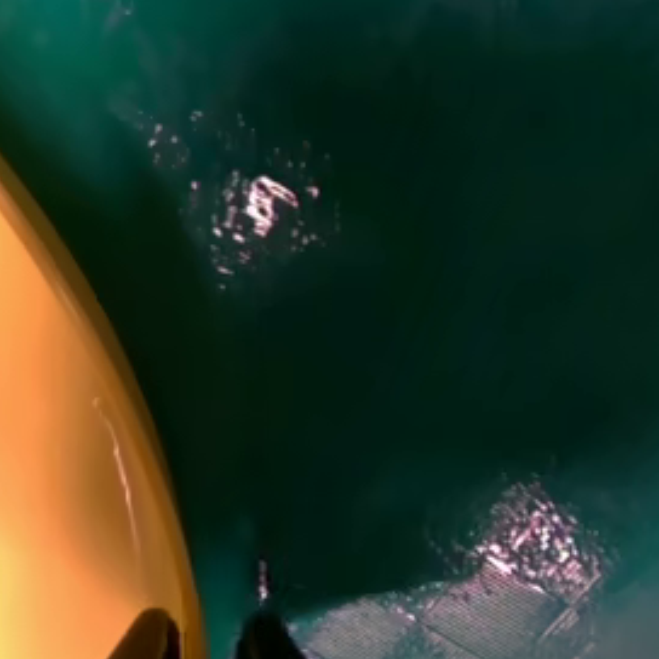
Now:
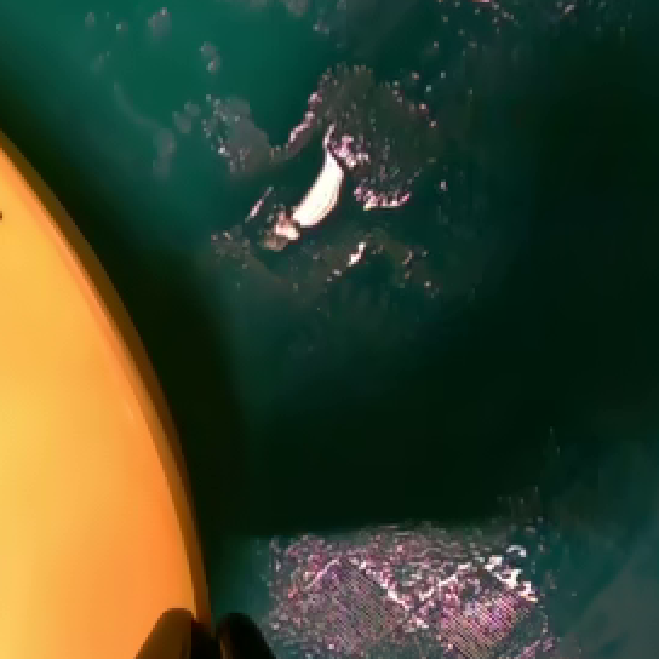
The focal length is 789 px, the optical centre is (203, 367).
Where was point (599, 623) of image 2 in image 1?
out of view
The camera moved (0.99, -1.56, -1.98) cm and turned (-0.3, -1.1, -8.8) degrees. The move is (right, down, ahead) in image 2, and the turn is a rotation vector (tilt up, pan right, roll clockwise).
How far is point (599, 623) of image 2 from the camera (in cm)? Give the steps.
In image 1: out of view, so can't triangulate
Depth by eye ~ 10.2 cm
